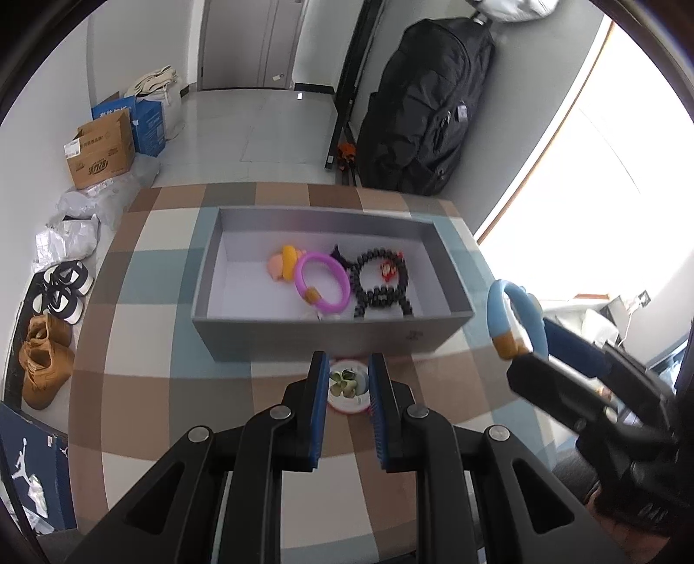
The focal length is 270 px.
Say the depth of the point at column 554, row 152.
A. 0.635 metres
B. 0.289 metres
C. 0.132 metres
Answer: B.
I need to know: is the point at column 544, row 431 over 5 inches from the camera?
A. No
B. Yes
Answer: B.
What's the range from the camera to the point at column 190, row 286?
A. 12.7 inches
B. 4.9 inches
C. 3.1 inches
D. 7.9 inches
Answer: D.
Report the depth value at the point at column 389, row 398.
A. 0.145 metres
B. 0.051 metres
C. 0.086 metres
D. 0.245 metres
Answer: C.
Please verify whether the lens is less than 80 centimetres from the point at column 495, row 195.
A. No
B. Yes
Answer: B.
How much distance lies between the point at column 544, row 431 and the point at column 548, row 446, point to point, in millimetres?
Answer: 18 millimetres
